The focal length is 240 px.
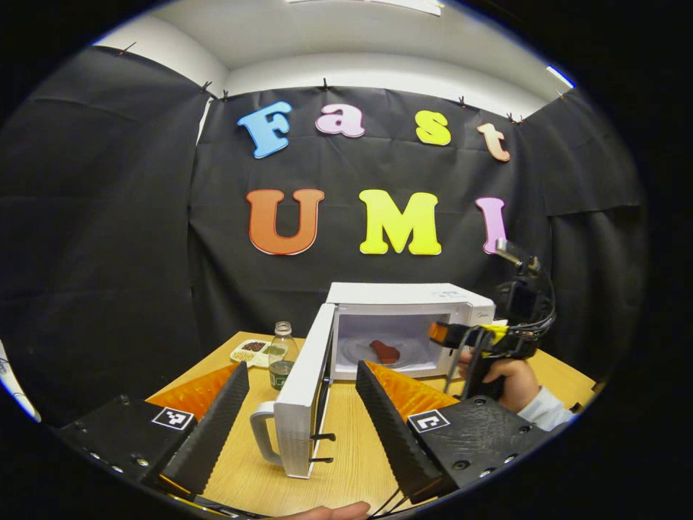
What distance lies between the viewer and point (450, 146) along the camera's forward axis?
2.949 feet

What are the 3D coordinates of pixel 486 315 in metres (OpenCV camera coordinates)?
(0.329, 0.142, 0.451)

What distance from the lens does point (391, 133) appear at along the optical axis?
2.949 ft

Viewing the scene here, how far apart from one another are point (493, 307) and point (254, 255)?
80.0 centimetres

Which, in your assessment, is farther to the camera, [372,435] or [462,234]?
[462,234]

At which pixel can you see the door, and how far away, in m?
[303, 404], 0.136 m

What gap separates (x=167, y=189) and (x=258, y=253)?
18.39 inches

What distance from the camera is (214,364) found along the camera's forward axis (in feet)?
1.652

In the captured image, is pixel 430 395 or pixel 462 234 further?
pixel 462 234

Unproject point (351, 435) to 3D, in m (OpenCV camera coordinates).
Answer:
(0.027, 0.362, 0.307)

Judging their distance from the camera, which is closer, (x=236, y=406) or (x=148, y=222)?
(x=236, y=406)

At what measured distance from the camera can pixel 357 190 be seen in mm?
894

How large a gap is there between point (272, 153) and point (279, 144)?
2.47 inches

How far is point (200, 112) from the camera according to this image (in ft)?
2.229

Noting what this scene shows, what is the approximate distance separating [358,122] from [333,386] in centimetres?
113.9

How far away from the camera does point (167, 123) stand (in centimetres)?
54.7

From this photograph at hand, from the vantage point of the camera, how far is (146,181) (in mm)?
540

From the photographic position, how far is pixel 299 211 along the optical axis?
2.824 feet
